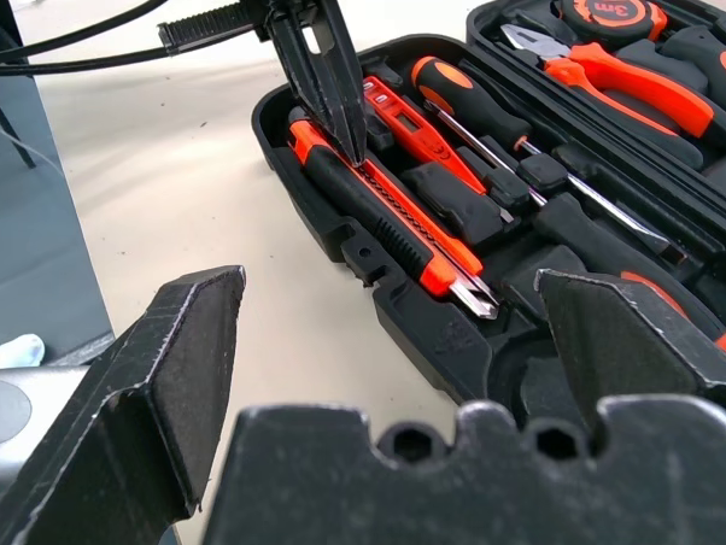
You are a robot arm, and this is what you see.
the spot at pixel (138, 156) vs the spot at pixel (438, 490) closest = spot at pixel (438, 490)
the spot at pixel (232, 188) z-depth (cm) = 26
sensor-to-spot at pixel (276, 103) distance (cm) = 26
the spot at pixel (62, 158) z-depth (cm) = 28
the spot at pixel (229, 176) or the spot at pixel (691, 162) nearer camera = spot at pixel (691, 162)
